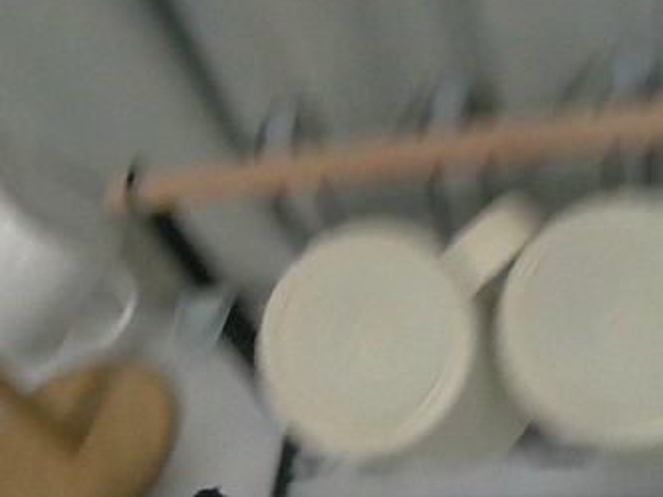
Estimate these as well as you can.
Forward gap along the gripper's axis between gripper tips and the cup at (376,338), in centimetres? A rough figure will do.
Around 12 centimetres
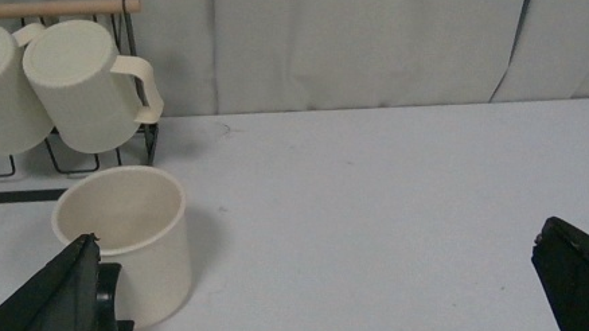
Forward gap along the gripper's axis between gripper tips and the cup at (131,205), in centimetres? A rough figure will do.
Around 26 centimetres
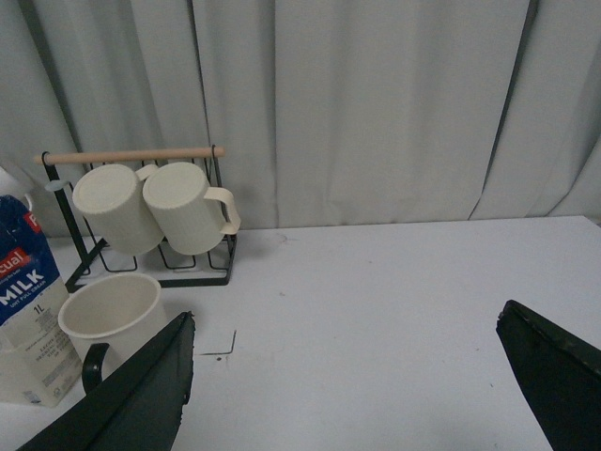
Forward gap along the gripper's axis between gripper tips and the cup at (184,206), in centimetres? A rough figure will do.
Around 30 centimetres
